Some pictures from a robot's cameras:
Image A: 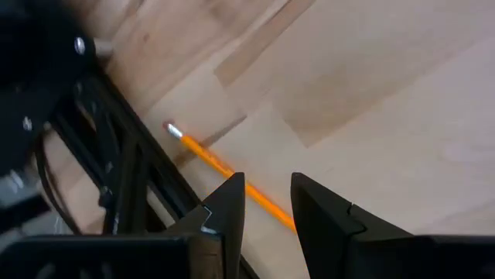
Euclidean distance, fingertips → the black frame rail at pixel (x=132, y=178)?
124 millimeters.
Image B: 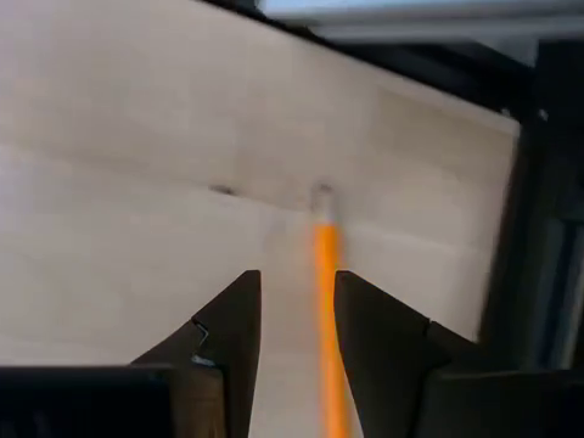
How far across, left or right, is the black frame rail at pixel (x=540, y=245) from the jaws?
95 millimeters to the right.
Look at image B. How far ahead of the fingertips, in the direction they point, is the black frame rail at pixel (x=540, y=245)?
43 millimeters.
